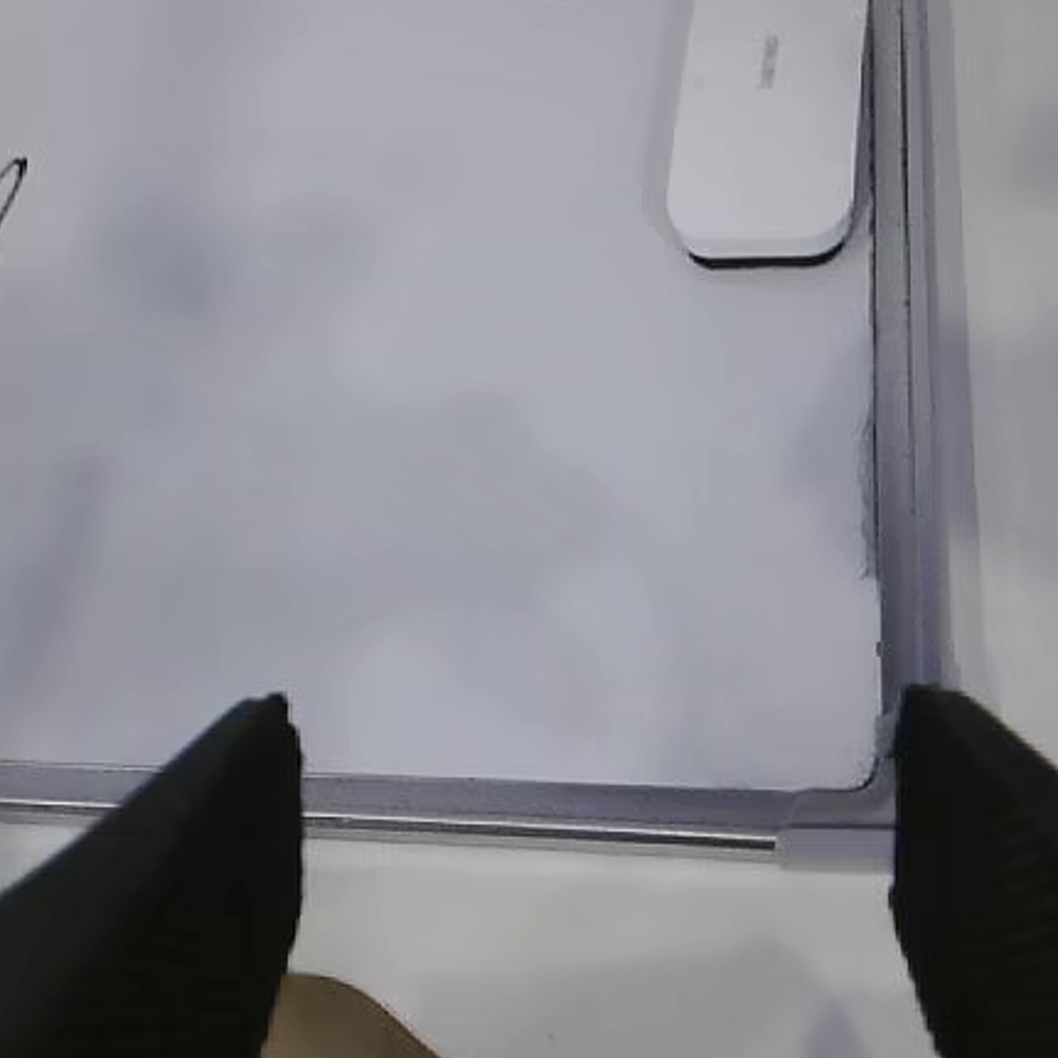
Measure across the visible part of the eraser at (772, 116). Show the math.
Physical span ≈ 6.2 cm
Opposite edges: (675, 110), (859, 122)
Span in pixels = √((859 - 675)² + (122 - 110)²) = 184 px
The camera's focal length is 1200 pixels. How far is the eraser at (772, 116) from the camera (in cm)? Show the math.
Distance = focal length × physical span / span in pixels = 1200 × 6.2 / 184 = 40.4 cm
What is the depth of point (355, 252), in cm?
46.2
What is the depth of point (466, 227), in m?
0.455
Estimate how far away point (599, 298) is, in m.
0.428
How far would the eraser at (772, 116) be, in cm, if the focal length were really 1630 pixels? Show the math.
Distance = focal length × physical span / span in pixels = 1630 × 6.2 / 184 = 54.9 cm
